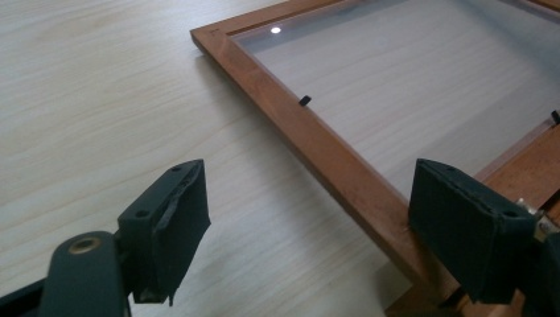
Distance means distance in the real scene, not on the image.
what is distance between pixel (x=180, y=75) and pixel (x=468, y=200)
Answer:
The estimated distance from pixel (x=468, y=200) to pixel (x=180, y=75) is 17.2 cm.
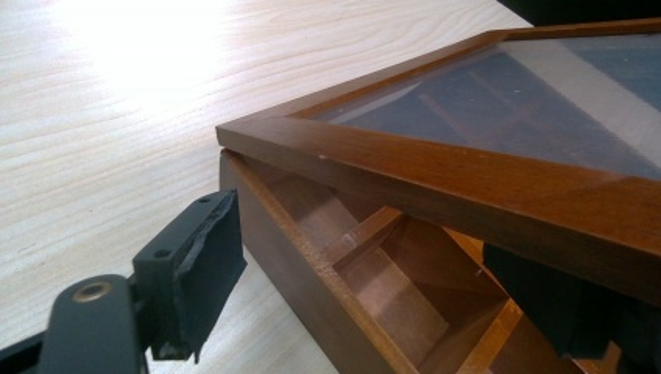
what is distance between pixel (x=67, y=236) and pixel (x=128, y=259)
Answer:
The estimated distance from pixel (x=128, y=259) to pixel (x=67, y=236) is 3.1 cm.
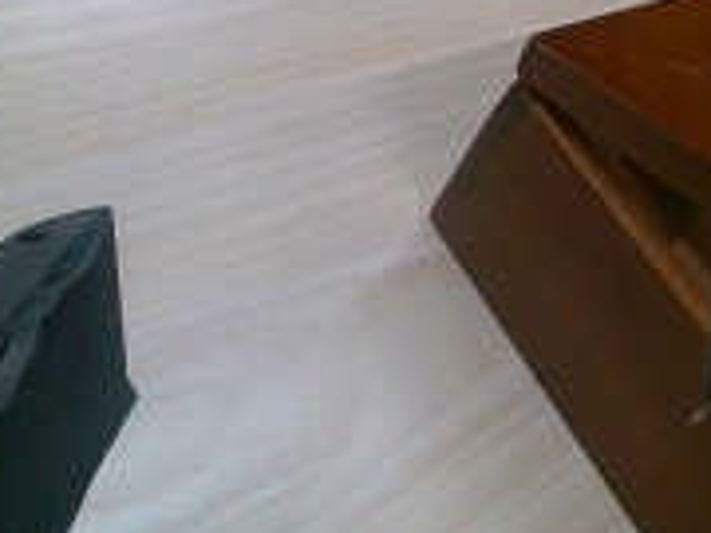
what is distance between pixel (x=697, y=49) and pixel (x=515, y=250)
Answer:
The estimated distance from pixel (x=515, y=250) to pixel (x=697, y=49) is 5.7 cm.
